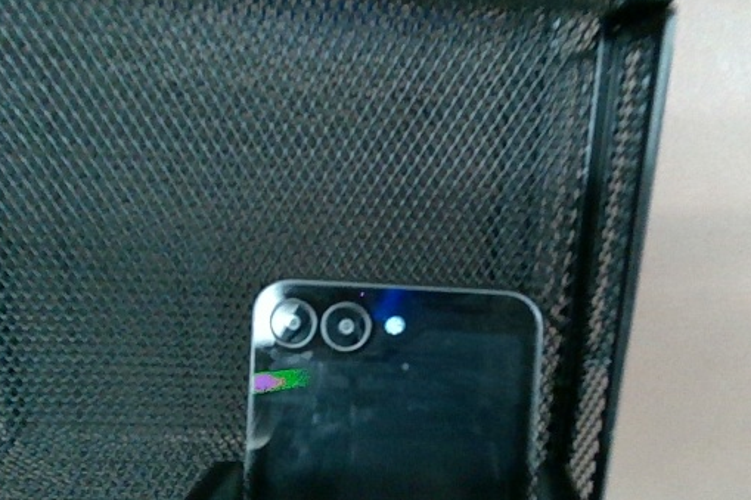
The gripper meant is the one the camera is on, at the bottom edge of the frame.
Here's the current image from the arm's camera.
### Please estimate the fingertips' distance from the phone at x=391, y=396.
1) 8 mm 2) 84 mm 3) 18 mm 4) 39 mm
4) 39 mm

